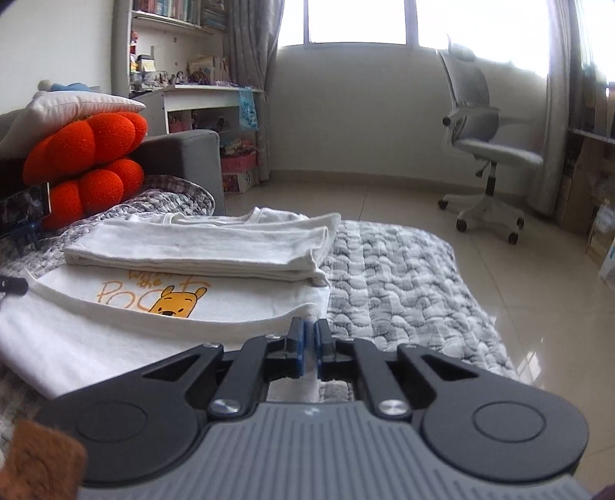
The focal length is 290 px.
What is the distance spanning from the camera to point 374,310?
232 millimetres

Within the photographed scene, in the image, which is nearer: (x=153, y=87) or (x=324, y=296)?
(x=324, y=296)

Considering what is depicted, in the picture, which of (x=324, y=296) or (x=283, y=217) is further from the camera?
(x=283, y=217)

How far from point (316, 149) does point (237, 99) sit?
0.728 m

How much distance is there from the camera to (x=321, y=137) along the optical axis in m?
2.023

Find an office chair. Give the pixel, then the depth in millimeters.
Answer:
(488,162), 1284 millimeters

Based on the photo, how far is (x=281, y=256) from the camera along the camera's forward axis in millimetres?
289

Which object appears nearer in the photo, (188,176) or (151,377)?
(151,377)

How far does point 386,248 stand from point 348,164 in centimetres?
187.5

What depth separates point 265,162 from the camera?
2.088 metres

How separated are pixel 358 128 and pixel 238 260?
1949 mm

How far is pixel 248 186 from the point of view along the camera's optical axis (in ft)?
6.813

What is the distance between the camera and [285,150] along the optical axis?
2135 millimetres

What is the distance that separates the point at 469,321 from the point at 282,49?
7.445ft

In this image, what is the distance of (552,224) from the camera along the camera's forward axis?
1.486 meters

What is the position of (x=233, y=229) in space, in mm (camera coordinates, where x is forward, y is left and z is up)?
(347, 94, 32)

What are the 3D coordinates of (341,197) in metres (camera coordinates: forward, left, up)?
(1.861, -0.211, 0.381)

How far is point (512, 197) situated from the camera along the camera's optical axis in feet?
5.871
